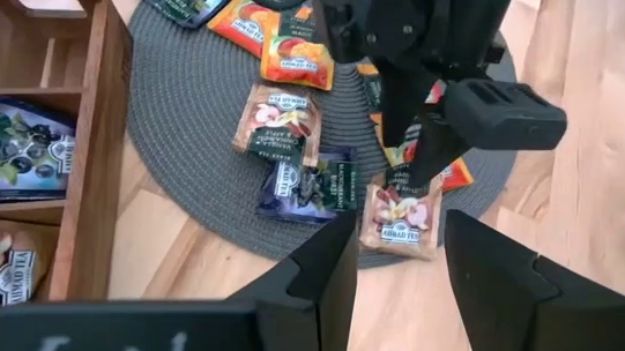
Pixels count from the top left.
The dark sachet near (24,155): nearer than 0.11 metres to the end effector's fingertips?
No
